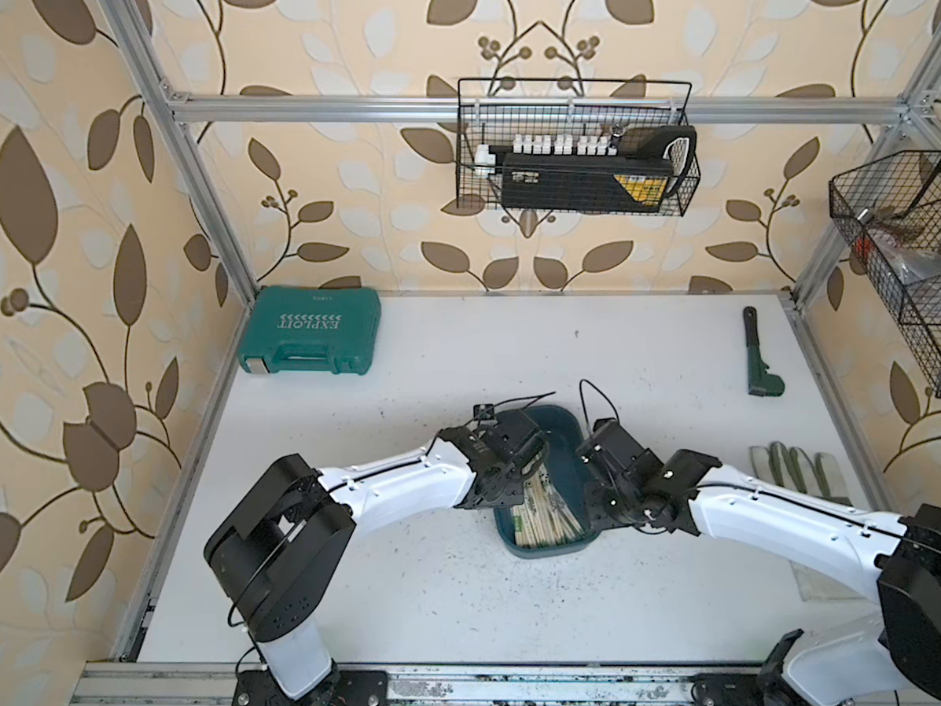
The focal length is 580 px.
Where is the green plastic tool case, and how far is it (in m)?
(329, 328), 1.104 m
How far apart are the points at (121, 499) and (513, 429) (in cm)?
60.6
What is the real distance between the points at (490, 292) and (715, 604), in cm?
73.2
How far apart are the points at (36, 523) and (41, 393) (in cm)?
15.6
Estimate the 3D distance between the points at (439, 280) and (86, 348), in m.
0.641
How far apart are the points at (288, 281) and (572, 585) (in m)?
0.838
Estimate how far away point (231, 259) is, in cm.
116.4
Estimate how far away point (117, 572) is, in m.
0.848
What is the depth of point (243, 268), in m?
1.195
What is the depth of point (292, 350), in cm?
109.6
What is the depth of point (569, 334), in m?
1.166
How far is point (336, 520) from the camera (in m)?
0.469
